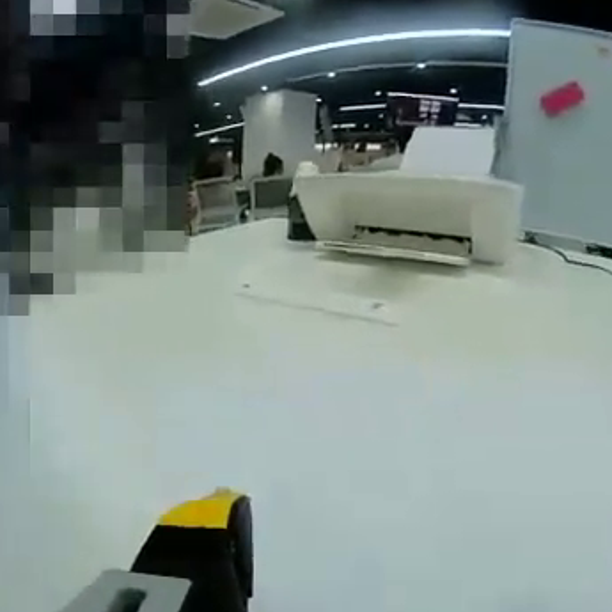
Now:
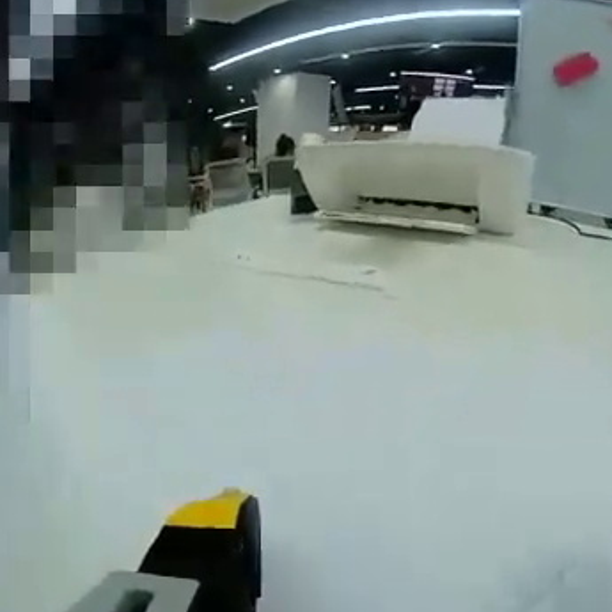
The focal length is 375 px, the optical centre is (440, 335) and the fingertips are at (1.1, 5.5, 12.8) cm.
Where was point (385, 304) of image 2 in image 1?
[383, 331]
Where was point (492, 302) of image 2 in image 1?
[490, 335]
